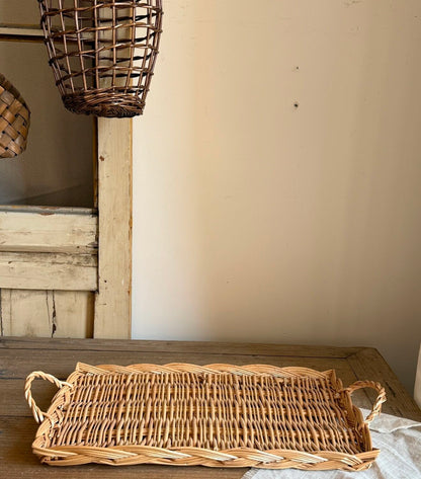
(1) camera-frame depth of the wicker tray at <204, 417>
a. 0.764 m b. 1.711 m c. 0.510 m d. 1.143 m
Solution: d
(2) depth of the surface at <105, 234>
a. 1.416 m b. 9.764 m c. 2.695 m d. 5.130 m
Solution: a
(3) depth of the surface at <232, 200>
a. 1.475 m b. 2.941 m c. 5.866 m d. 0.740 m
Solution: a
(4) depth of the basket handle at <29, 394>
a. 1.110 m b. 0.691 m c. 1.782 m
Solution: a
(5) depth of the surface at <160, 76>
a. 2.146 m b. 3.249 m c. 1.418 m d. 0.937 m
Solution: c
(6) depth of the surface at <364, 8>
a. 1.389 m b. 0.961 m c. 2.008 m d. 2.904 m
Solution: a
